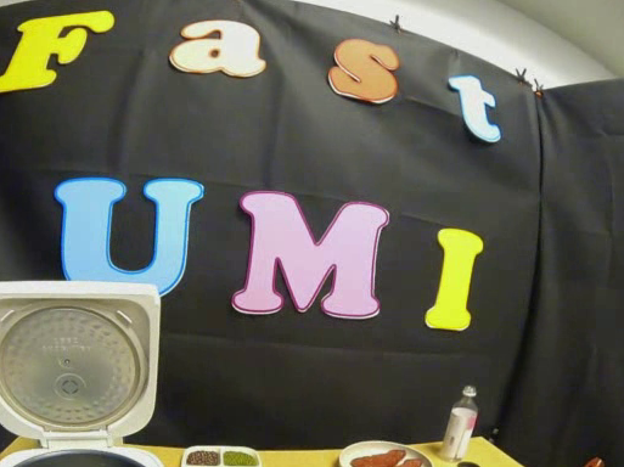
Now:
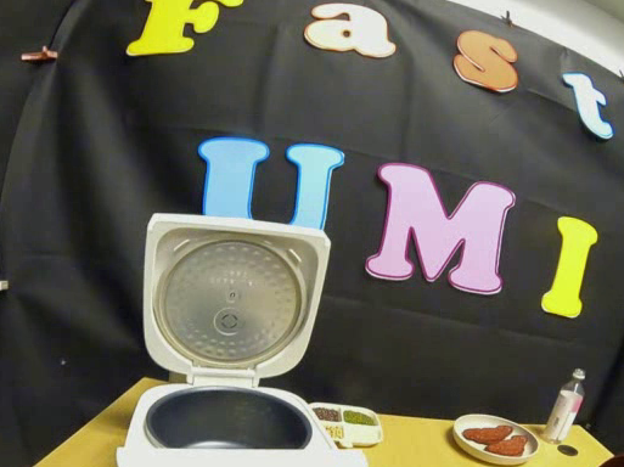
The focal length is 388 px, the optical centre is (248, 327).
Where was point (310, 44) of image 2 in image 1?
[175, 68]
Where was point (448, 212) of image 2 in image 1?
[316, 238]
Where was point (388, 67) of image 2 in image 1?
[256, 87]
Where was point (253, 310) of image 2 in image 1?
[92, 374]
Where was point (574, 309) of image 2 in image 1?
[462, 322]
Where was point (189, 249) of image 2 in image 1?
[15, 320]
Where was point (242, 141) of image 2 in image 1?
[99, 181]
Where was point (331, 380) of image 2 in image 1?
[214, 418]
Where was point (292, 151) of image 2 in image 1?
[150, 187]
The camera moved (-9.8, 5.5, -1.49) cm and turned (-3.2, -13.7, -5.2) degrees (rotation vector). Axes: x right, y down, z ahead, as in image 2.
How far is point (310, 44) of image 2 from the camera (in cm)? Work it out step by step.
Same point in image 1: (175, 68)
Lens distortion: too large to triangulate
Estimated depth ≈ 71.6 cm
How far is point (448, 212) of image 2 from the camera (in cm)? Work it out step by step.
Same point in image 1: (316, 238)
Lens distortion: too large to triangulate
Estimated depth ≈ 78.3 cm
